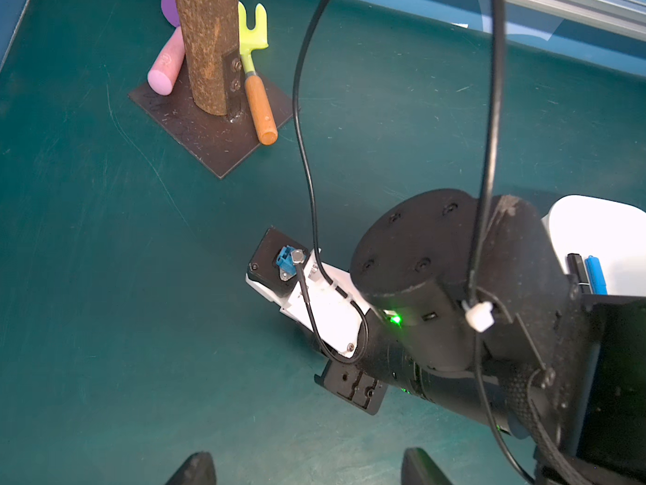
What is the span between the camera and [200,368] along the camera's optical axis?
27.9 centimetres

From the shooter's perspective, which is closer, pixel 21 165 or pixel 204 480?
pixel 204 480

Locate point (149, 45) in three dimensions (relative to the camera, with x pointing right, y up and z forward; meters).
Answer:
(-0.209, 0.219, 0.382)

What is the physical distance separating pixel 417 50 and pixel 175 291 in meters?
0.45

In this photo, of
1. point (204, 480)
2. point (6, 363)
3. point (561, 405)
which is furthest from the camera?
point (6, 363)

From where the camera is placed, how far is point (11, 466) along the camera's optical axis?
228 mm

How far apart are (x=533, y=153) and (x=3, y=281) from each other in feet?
2.05

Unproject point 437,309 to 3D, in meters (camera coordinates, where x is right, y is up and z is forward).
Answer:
(0.041, -0.023, 0.113)

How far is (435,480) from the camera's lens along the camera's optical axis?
7.3 centimetres

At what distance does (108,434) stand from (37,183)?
23.6 cm

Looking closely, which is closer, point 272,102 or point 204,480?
point 204,480

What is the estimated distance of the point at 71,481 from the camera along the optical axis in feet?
0.76

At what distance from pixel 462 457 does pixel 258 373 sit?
21.5 centimetres

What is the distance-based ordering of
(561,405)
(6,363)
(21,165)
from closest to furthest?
(561,405), (6,363), (21,165)

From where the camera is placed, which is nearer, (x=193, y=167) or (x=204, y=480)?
(x=204, y=480)

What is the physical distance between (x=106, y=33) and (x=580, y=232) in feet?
2.07

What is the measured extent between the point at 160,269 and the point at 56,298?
91 millimetres

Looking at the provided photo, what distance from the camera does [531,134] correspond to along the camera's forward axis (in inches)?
18.41

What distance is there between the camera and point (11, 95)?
0.33 meters

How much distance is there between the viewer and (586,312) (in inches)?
5.10

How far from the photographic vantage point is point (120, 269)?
293 mm

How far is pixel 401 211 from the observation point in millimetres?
141

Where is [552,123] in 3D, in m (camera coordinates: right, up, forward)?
(0.335, 0.160, 0.484)
